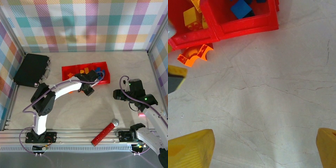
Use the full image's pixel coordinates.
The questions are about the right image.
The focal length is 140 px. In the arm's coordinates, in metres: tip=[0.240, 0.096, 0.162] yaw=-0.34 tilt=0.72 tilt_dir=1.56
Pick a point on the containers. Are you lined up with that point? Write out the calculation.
Containers: at (247, 26)
Going straight down, the gripper lands at: (289, 123)
Gap right in the picture: about -0.061 m
Gap up in the picture: about 0.168 m
Picture right, in the arm's axes = (cos(yaw), sin(yaw)) = (cos(-0.34), sin(-0.34)) = (0.943, -0.333)
Picture up, in the arm's axes = (-sin(yaw), cos(yaw)) = (0.333, 0.943)
Move = gap right * picture right + gap up * picture up = -0.061 * (0.943, -0.333) + 0.168 * (0.333, 0.943) = (-0.002, 0.179) m
New position = tip + move = (0.240, 0.096) + (-0.002, 0.179) = (0.238, 0.275) m
Length of the move = sqrt((-0.002)^2 + 0.179^2) = 0.179 m
Lined up (within 0.02 m)? 0.179 >= 0.02, so no
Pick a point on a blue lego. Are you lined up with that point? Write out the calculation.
Blue lego: at (241, 7)
Going straight down, the gripper lands at: (289, 123)
Gap right in the picture: about -0.074 m
Gap up in the picture: about 0.215 m
Picture right, in the arm's axes = (cos(yaw), sin(yaw)) = (cos(-0.34), sin(-0.34)) = (0.943, -0.333)
Picture up, in the arm's axes = (-sin(yaw), cos(yaw)) = (0.333, 0.943)
Move = gap right * picture right + gap up * picture up = -0.074 * (0.943, -0.333) + 0.215 * (0.333, 0.943) = (0.002, 0.227) m
New position = tip + move = (0.240, 0.096) + (0.002, 0.227) = (0.242, 0.323) m
Length of the move = sqrt(0.002^2 + 0.227^2) = 0.227 m
Lined up (within 0.02 m)? 0.227 >= 0.02, so no
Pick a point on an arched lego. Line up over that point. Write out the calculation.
Arched lego: at (194, 56)
Going straight down, the gripper lands at: (289, 123)
Gap right in the picture: about -0.202 m
Gap up in the picture: about 0.145 m
Picture right, in the arm's axes = (cos(yaw), sin(yaw)) = (cos(-0.34), sin(-0.34)) = (0.943, -0.333)
Picture up, in the arm's axes = (-sin(yaw), cos(yaw)) = (0.333, 0.943)
Move = gap right * picture right + gap up * picture up = -0.202 * (0.943, -0.333) + 0.145 * (0.333, 0.943) = (-0.142, 0.204) m
New position = tip + move = (0.240, 0.096) + (-0.142, 0.204) = (0.098, 0.300) m
Length of the move = sqrt((-0.142)^2 + 0.204^2) = 0.249 m
Lined up before moving (within 0.02 m)? 0.249 >= 0.02, so no
